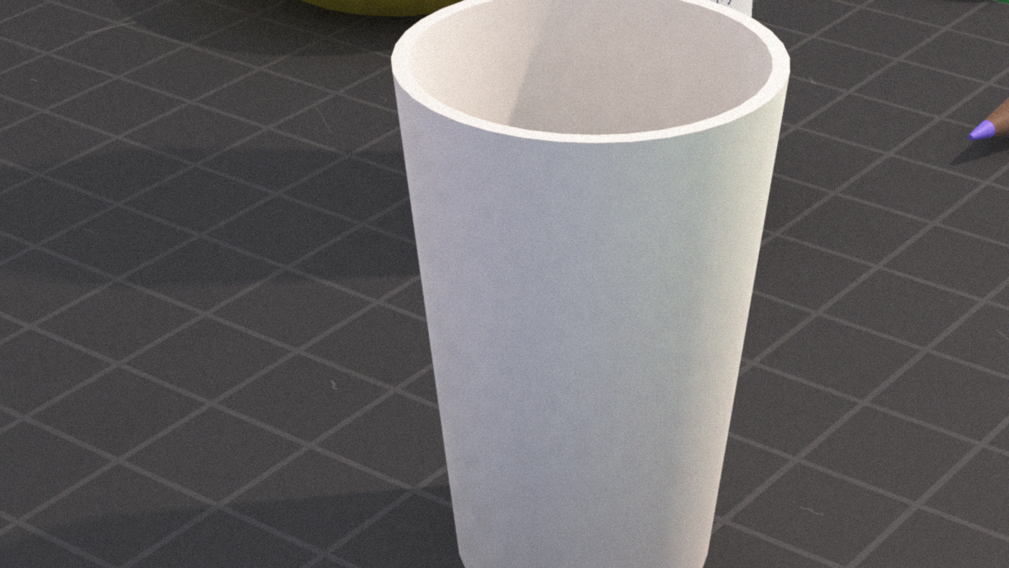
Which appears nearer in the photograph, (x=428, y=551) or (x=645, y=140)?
(x=645, y=140)

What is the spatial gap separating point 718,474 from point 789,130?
20.6 centimetres

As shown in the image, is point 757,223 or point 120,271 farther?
point 120,271

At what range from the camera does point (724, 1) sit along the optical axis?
559mm

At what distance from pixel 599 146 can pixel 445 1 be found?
0.30 meters

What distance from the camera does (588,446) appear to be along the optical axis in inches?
17.13

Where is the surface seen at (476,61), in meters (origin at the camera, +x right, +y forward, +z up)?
(-0.005, 0.456, 0.042)

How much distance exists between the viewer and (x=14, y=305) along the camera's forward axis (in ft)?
1.85

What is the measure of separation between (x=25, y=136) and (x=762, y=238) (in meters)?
0.20

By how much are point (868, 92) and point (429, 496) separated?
0.23 metres

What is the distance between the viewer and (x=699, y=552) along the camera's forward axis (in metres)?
0.47

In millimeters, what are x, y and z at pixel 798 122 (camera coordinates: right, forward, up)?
(79, 653, 43)

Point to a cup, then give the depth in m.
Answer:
(587, 263), 0.413 m

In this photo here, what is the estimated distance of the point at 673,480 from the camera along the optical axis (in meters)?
0.45

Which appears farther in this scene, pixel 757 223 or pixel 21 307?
pixel 21 307

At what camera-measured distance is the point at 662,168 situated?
1.326 ft

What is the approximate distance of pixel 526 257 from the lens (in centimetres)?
41.5

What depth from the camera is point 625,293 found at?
417 mm
